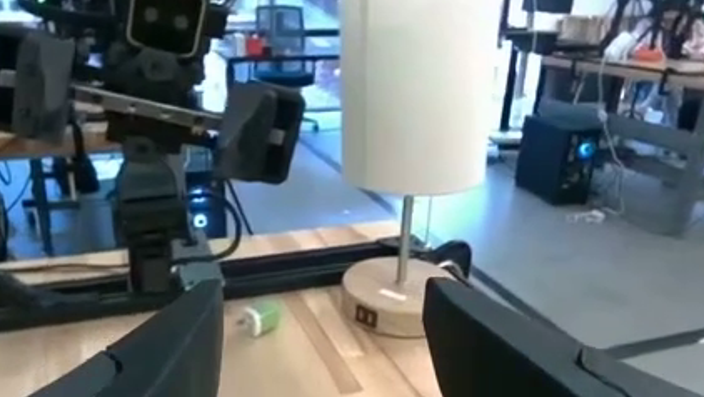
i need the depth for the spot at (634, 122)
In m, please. Estimated at 3.392 m.
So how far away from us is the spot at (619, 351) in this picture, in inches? It's roughly 81.9 in from the lens.
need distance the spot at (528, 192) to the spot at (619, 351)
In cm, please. Straight line: 173.6 cm.
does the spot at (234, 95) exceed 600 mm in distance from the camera no
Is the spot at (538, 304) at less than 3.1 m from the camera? yes
